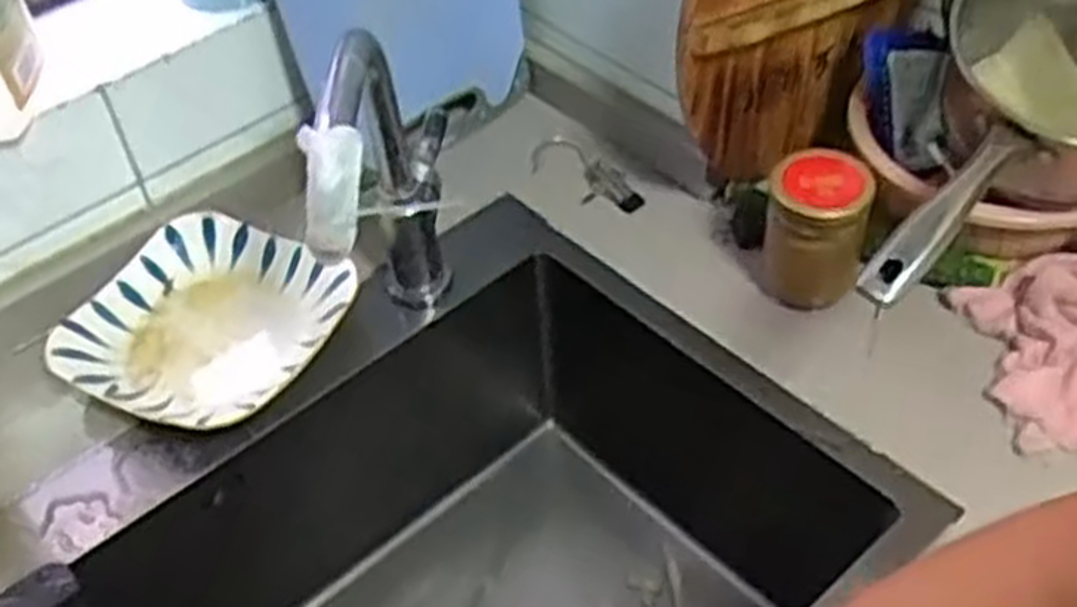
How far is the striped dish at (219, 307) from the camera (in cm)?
83.4
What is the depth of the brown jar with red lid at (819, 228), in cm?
81.4
